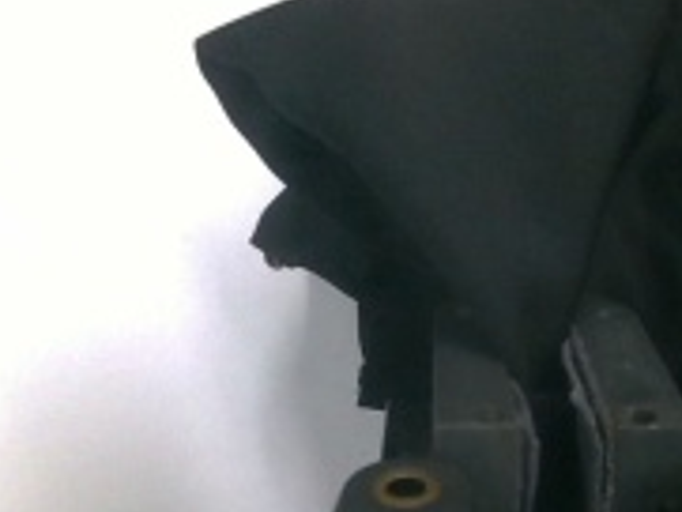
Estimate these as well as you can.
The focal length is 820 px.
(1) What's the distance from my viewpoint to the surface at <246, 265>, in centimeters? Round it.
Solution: 16 centimeters
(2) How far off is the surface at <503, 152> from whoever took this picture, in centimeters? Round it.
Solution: 10 centimeters
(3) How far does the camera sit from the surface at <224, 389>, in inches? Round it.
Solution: 6 inches
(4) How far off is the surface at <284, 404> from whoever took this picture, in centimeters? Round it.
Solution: 15 centimeters
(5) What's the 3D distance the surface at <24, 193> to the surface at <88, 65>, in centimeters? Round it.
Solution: 3 centimeters
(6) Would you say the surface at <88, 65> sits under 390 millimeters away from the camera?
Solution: yes
